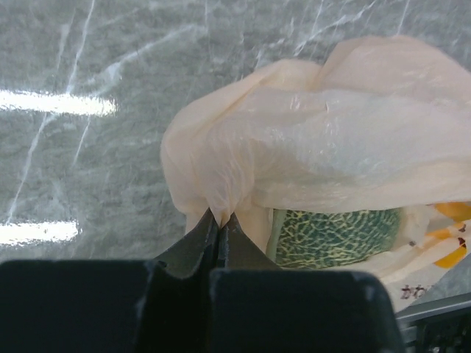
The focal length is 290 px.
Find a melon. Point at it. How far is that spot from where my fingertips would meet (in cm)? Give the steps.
Where the fingertips would meet: at (222, 212), depth ~ 14.9 cm
Melon: at (335, 237), depth ~ 19.0 cm
Ahead = object depth - fingertip depth = 19.0 - 14.9 = 4.1 cm
Right of the fingertips ~ 7.3 cm
Down from the fingertips ~ 2.1 cm
Distance = sqrt(ahead**2 + right**2 + down**2) = sqrt(4.1**2 + 7.3**2 + 2.1**2) = 8.6 cm
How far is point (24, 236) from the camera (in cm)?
22.2
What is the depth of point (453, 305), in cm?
41.6
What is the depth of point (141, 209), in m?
0.252
